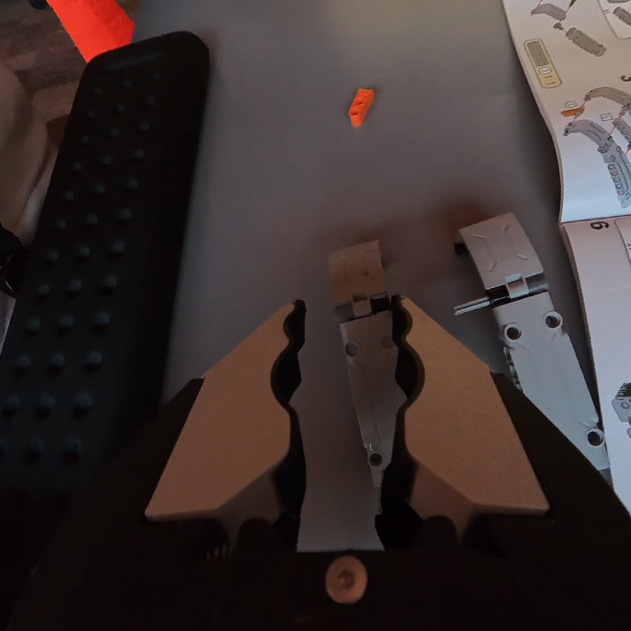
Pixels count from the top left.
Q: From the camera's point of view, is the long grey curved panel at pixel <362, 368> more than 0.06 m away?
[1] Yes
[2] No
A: 1
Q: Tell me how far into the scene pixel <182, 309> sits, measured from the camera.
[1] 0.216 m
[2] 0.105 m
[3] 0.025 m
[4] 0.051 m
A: 1
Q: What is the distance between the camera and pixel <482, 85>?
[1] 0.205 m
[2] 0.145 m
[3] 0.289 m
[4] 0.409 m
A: 1
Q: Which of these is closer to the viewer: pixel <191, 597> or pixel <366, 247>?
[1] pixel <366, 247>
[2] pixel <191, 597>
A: 2
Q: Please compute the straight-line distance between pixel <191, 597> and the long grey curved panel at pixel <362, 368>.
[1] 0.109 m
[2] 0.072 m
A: 1
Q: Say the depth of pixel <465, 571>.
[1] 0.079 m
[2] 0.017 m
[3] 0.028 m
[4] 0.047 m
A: 4
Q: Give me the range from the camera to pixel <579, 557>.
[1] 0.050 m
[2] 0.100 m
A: 1
